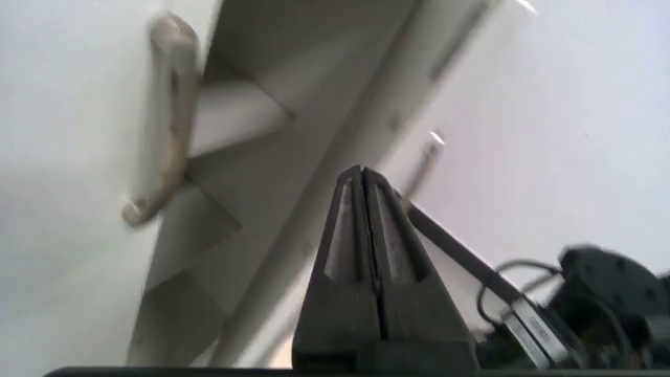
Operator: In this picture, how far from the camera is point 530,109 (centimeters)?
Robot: 87.4 centimeters.
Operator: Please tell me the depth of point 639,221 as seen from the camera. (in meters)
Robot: 0.840 meters.
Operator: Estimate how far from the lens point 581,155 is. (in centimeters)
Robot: 86.5 centimeters.
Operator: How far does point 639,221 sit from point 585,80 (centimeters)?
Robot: 38.0 centimeters.
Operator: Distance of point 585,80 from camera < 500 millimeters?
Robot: No.
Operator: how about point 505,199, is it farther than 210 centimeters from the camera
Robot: No.
